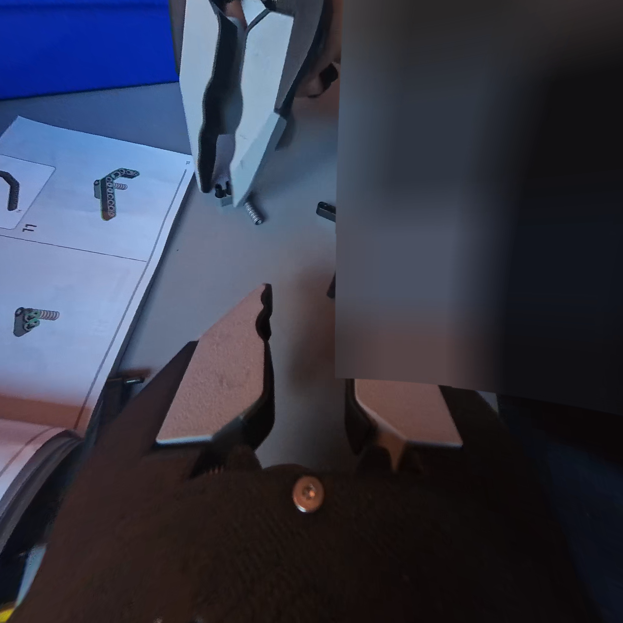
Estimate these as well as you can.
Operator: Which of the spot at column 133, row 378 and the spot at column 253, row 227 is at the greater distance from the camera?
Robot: My answer is the spot at column 253, row 227.
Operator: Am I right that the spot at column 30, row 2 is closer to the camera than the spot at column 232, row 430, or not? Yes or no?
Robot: No
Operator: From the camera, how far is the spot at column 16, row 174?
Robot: That's 174 mm.
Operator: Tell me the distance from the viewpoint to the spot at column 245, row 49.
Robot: 143 mm or so.
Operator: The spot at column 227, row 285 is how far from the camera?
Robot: Around 174 mm.
